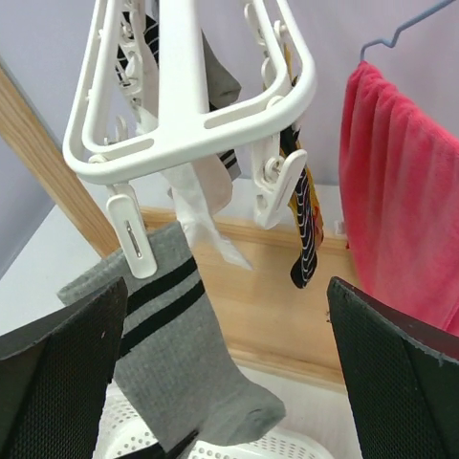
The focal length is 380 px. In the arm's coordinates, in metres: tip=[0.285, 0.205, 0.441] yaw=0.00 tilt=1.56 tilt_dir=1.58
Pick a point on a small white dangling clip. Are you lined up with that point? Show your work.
Small white dangling clip: at (133, 234)
Spot straight below the gripper: (293, 444)
Error right in the image ~ -0.047 m
Error up in the image ~ 0.037 m
Image right, in the arm's axes = (cos(yaw), sin(yaw)) = (cos(0.00), sin(0.00)) = (1.000, 0.000)
Image up, in the arm's axes = (-sin(yaw), cos(yaw)) = (0.000, 1.000)
Move = error right * image right + error up * image up = -0.047 * (1.000, 0.000) + 0.037 * (0.000, 1.000) = (-0.047, 0.037) m
Target = tip + move = (0.285, 0.205) + (-0.047, 0.037) = (0.238, 0.242) m
Distance to move = sqrt((-0.047)**2 + 0.037**2) = 0.060 m
Lined up (within 0.02 m)? 0.060 >= 0.02, so no
